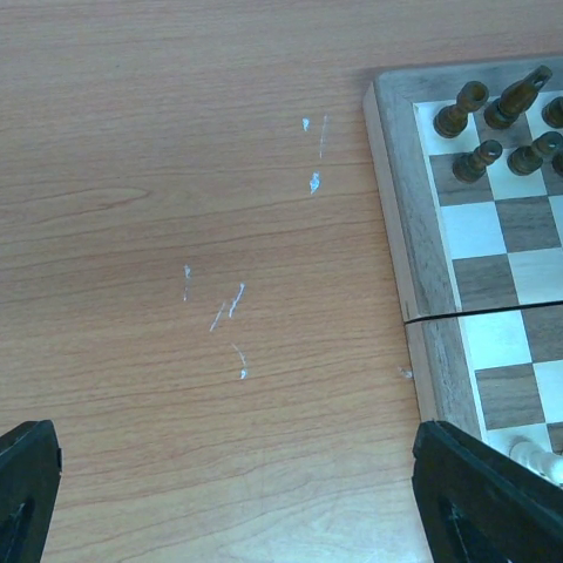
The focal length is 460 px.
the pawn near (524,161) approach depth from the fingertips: 177 mm.
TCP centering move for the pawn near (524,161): Right 154 mm; up 29 mm.
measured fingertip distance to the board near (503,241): 214 mm.
